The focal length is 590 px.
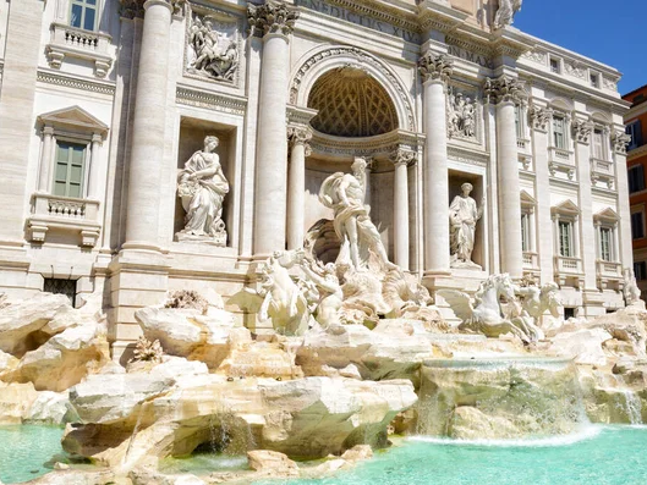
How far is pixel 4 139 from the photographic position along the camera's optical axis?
44.9ft

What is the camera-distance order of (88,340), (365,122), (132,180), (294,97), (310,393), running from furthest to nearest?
(365,122) → (294,97) → (132,180) → (88,340) → (310,393)

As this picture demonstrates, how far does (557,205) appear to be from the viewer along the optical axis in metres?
23.0

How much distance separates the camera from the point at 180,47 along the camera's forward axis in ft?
51.9

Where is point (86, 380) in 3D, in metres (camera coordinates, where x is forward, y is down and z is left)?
(8.34, 1.93, 3.32)

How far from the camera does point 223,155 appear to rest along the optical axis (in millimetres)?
16806

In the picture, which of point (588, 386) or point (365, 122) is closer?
point (588, 386)

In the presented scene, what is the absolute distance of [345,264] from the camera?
655 inches

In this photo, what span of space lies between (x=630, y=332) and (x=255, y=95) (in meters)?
12.5

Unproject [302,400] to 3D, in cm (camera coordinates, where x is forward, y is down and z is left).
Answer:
(816, 216, 28)

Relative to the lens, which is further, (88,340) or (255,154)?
(255,154)

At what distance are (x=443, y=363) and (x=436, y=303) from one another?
744 centimetres

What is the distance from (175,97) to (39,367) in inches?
298

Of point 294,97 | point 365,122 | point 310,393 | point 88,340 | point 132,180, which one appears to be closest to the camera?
point 310,393

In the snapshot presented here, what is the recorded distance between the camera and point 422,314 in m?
15.7

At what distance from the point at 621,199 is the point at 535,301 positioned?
11684mm

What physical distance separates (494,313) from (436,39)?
10.00 meters

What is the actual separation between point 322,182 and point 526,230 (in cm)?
806

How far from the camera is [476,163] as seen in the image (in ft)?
68.7

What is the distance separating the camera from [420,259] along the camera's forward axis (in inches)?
750

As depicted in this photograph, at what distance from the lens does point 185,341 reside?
10.8 metres

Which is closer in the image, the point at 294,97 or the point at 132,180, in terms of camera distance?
the point at 132,180

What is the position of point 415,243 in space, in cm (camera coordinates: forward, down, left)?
(1923, 4, -297)
